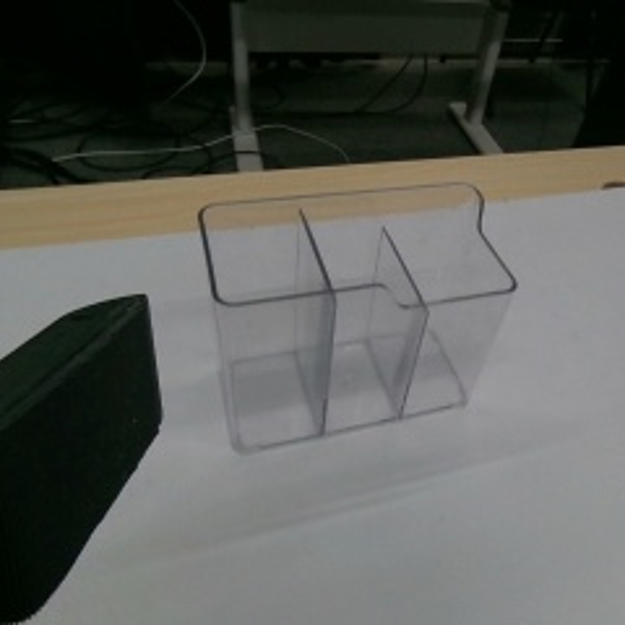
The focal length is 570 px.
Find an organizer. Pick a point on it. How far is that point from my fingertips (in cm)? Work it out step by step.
Where the fingertips would meet: pixel (435, 322), depth: about 11.2 cm
Organizer: pixel (376, 300), depth: about 21.9 cm
Ahead = object depth - fingertip depth = 21.9 - 11.2 = 10.7 cm
Right of the fingertips: about -1.3 cm
Down from the fingertips: about -0.7 cm
Straight-line distance = sqrt(ahead^2 + right^2 + down^2) = sqrt(10.7^2 + (-1.3)^2 + (-0.7)^2) = 10.8 cm
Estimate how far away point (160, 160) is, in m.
1.489
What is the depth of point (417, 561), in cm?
24.3
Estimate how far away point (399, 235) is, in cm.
27.9
